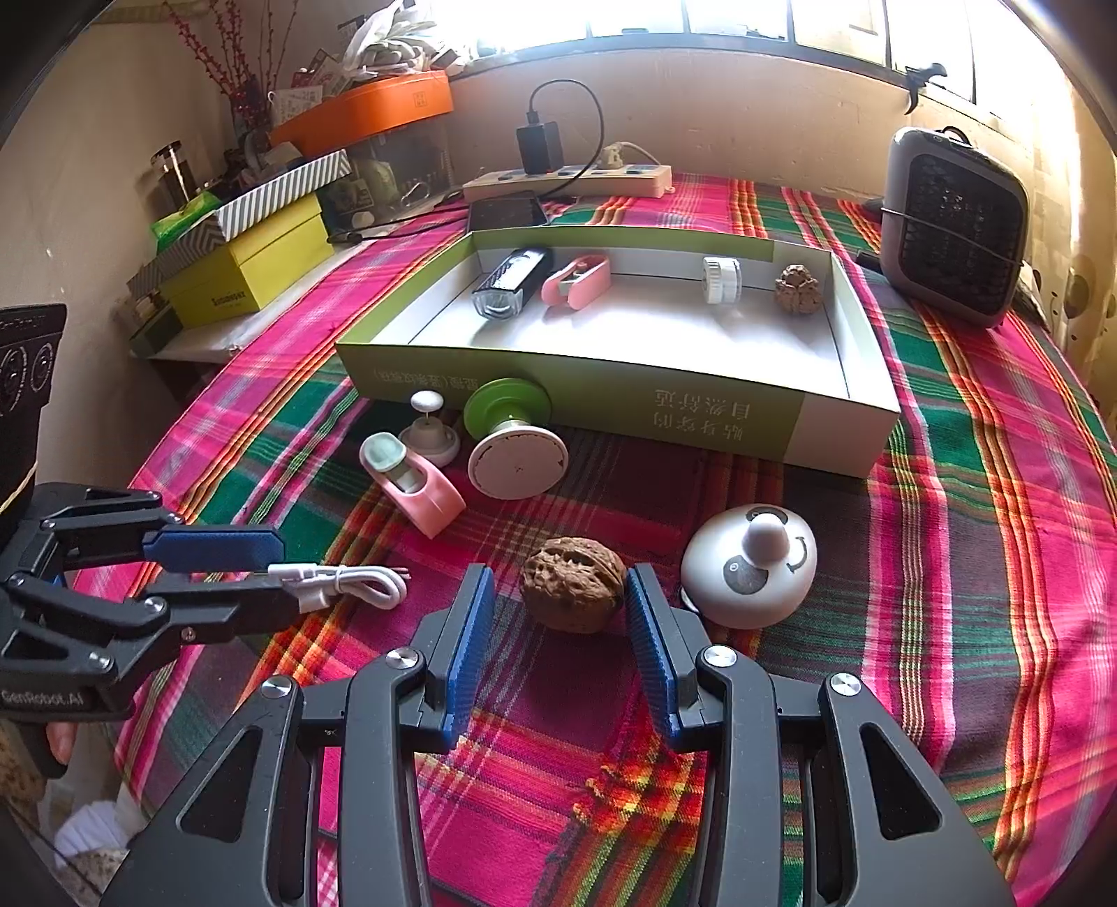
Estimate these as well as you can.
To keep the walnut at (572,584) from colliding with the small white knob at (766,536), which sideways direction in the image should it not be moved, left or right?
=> right
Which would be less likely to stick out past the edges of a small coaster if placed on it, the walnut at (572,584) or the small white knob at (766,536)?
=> the small white knob
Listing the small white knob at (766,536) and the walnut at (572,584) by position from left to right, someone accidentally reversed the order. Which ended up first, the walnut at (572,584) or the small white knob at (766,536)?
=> the small white knob
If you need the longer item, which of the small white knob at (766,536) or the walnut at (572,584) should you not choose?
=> the small white knob
